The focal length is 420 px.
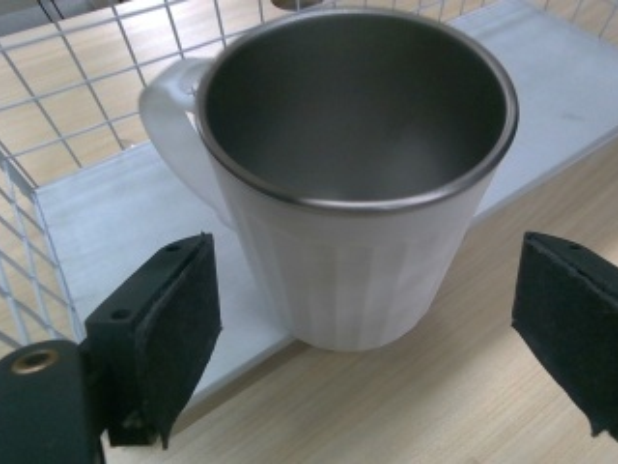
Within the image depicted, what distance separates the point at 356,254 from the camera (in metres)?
0.10

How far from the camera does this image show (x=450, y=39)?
0.13m

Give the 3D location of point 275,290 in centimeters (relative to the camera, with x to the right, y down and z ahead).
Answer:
(-1.1, 1.9, 13.9)

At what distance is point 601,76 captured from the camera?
279 mm

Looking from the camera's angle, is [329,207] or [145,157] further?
[145,157]

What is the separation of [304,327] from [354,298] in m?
0.04

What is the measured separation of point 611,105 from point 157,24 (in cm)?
34.9

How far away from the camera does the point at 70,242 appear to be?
8.41 inches

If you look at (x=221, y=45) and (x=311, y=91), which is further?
(x=221, y=45)

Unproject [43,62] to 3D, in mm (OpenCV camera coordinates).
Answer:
(-205, -131, 331)

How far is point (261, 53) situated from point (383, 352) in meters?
0.13

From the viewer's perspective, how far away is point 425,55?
0.14 metres

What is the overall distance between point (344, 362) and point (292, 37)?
0.13 m

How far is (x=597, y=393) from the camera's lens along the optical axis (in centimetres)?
7.2

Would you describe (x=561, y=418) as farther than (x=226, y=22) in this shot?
No

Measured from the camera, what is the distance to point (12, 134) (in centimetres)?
28.3

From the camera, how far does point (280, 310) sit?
0.15m
